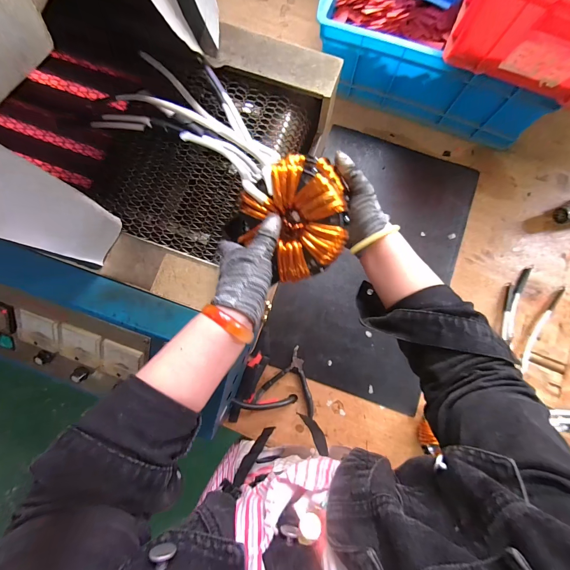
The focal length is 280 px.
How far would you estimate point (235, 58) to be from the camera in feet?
1.455

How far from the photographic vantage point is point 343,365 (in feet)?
2.003

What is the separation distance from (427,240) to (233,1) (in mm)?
789

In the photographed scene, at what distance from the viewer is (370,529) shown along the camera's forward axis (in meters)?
0.201

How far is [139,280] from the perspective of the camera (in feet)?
1.332

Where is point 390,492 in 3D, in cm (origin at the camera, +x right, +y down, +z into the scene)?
(7.9, 15.5, 21.0)

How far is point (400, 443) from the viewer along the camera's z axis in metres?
0.592

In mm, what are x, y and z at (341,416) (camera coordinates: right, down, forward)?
(121, 279, 599)

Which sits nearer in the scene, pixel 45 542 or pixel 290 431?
pixel 45 542

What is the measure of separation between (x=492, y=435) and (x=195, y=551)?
0.246m

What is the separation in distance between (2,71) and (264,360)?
21.41 inches

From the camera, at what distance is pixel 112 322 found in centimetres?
40.0

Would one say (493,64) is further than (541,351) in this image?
No

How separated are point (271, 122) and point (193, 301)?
1.035ft

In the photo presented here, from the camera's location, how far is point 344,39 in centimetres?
55.2

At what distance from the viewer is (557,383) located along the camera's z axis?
0.602 m

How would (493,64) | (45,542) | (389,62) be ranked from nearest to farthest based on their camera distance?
(45,542), (493,64), (389,62)

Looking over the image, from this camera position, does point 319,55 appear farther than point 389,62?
No

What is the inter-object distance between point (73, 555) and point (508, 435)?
33.5cm

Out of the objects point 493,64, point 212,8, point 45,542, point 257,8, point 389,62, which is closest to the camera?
point 45,542

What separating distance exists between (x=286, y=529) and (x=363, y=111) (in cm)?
78.9

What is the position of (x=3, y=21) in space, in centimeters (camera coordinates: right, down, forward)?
(-19.3, -18.1, 19.3)

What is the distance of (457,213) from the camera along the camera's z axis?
640 millimetres
